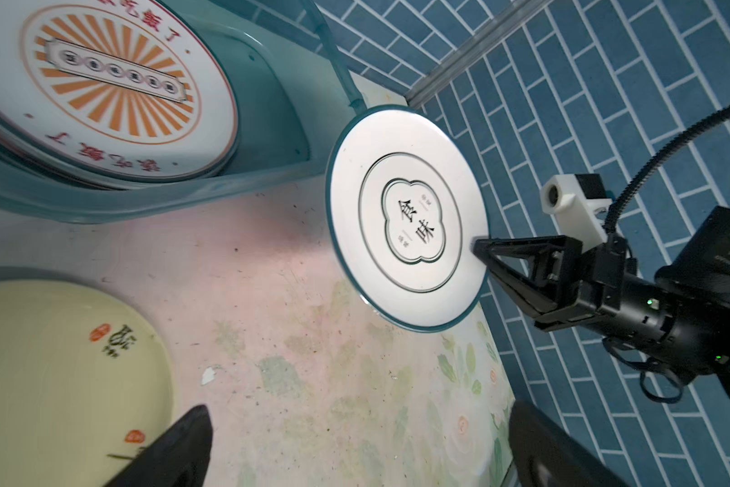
How far to go forward till I'm level with the translucent teal plastic bin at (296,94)?
(A) 212mm
(B) 409mm

(B)

how to center the jaws on the translucent teal plastic bin? left or right, up or down, how much
(A) 92mm to the right / 58mm down
(B) 92mm to the left / 58mm up
(C) 92mm to the left / 58mm down
(D) 92mm to the right / 58mm up

(B)

